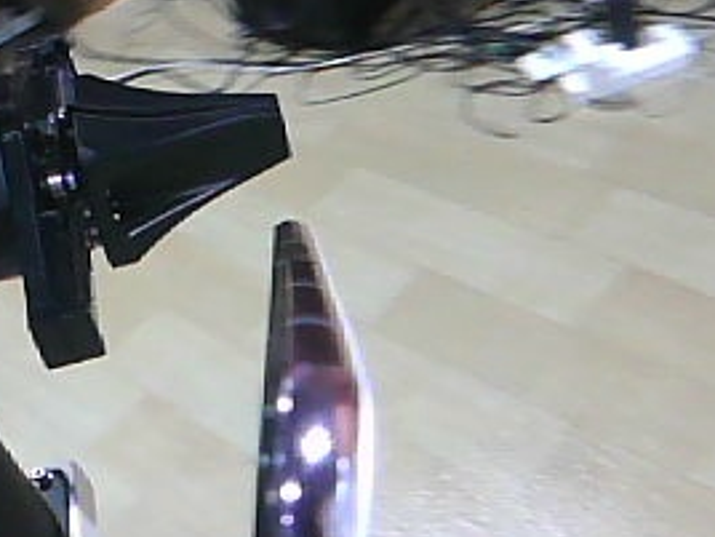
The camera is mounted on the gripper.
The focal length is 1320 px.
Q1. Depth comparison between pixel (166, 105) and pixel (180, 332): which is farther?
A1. pixel (180, 332)

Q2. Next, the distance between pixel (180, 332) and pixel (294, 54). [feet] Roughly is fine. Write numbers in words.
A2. two feet

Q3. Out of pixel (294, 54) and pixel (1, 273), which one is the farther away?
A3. pixel (294, 54)

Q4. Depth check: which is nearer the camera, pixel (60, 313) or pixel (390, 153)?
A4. pixel (60, 313)

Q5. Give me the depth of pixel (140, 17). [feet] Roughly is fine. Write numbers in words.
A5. eight feet

